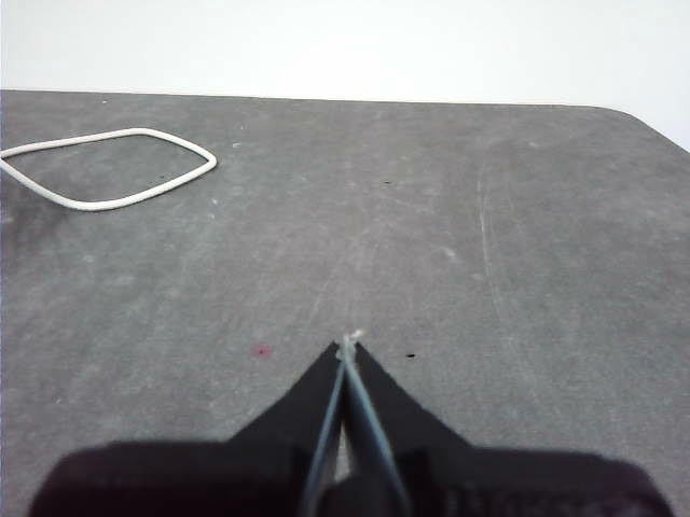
Compared with pixel column 32, row 472, is pixel column 535, row 89 farther from the camera?
Answer: Yes
Range to pixel column 585, row 464? A rough figure will do. Say it as you would aloud.
Answer: Two inches
Tell me whether pixel column 475, row 193 is closer to the camera than pixel column 465, row 445.
Answer: No
Guess how far pixel column 353, row 50 is from the lens. A rough figure will do. Say it as you would aloud.
Answer: Twenty-seven inches
how far between pixel column 585, row 464 and pixel column 32, row 472
A rough figure will do. Say it as you would aloud.
Answer: Ten inches
